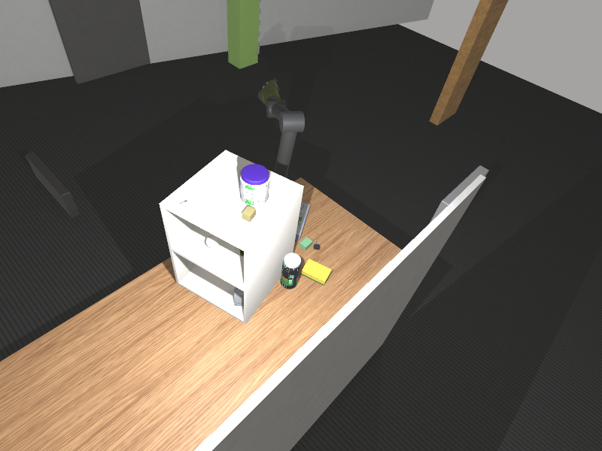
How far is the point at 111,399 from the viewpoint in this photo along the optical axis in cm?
112.0

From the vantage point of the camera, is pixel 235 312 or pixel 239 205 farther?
pixel 235 312

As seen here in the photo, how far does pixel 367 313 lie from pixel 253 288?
376 mm

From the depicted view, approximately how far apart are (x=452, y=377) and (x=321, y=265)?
3.652 feet

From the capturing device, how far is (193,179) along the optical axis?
3.867ft

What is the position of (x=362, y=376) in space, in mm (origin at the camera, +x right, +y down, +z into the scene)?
(315, 778, 1987)

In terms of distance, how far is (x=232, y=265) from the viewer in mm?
1226

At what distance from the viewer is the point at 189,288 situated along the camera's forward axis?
4.532 ft

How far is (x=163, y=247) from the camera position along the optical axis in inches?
93.75

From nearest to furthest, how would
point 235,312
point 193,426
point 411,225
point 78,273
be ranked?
point 193,426, point 235,312, point 78,273, point 411,225

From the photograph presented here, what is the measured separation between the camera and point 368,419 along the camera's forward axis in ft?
6.076

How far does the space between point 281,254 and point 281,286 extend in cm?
17.0

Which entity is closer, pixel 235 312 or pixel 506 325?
pixel 235 312

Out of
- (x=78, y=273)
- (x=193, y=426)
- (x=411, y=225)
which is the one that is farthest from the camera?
(x=411, y=225)

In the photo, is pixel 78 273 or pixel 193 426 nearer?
pixel 193 426

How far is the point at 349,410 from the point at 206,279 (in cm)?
101.5

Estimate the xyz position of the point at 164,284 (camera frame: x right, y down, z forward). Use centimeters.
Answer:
(-49.1, 21.2, 139.1)

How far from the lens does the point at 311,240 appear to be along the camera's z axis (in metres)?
1.611

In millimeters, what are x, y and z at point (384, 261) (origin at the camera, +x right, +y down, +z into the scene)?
(339, 146, 1581)

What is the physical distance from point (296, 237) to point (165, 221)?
0.586 m

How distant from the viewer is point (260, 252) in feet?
3.689

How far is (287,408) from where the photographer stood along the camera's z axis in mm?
977

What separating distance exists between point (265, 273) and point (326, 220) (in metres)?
0.523
